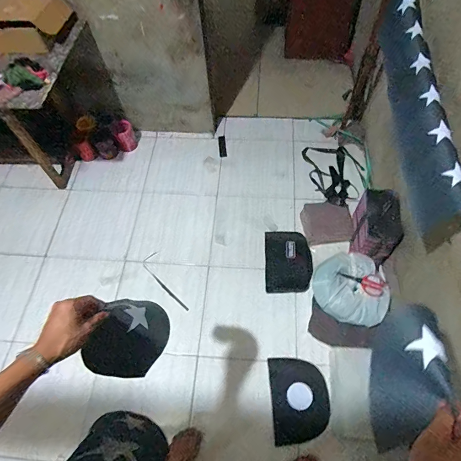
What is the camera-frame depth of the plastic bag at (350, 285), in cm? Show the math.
Edge pixels: (311, 288), (389, 289)
Actual size across the line of sight ≈ 34.0 cm
Size in pixels = sqrt((389 - 311)^2 + (289 - 288)^2) = 78 px
Focal length ≈ 340 px
Distance = focal length * actual size / size in pixels = 340 * 34.0 / 78 = 148.2 cm
